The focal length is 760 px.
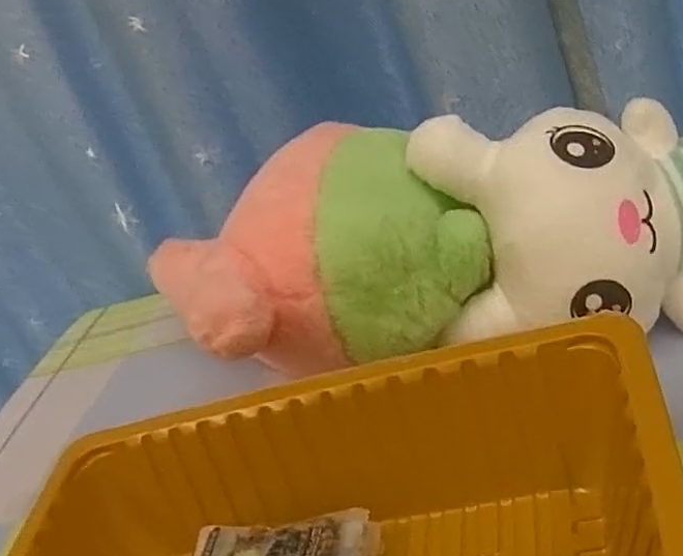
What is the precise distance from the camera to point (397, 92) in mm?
664

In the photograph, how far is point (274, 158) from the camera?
422mm

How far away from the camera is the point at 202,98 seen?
62.9cm

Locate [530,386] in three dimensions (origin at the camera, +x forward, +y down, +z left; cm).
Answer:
(29.6, 4.1, -7.4)

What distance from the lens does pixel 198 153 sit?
64.9cm

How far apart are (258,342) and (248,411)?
32 mm

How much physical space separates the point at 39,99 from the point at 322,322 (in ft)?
1.38

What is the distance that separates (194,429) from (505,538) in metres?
0.14

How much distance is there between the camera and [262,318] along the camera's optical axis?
34.5 centimetres

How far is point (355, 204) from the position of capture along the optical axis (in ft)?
1.22

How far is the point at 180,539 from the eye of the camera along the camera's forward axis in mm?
356

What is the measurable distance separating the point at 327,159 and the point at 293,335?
92 millimetres

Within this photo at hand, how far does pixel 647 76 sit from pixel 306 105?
0.915ft

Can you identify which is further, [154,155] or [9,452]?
[154,155]

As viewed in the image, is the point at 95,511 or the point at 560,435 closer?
the point at 560,435

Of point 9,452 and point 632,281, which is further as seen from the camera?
point 9,452

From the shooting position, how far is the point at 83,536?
1.092 feet

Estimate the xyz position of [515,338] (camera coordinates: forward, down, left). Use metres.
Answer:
(0.299, 0.022, -0.068)

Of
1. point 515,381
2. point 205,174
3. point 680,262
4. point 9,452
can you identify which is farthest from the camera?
point 205,174

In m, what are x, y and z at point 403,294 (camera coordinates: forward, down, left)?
(0.361, 0.008, -0.028)

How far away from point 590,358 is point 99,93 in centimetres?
50.3

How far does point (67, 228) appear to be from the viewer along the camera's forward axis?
0.72m

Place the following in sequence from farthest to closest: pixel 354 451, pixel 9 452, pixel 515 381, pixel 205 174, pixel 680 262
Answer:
pixel 205 174 > pixel 9 452 > pixel 680 262 > pixel 354 451 > pixel 515 381
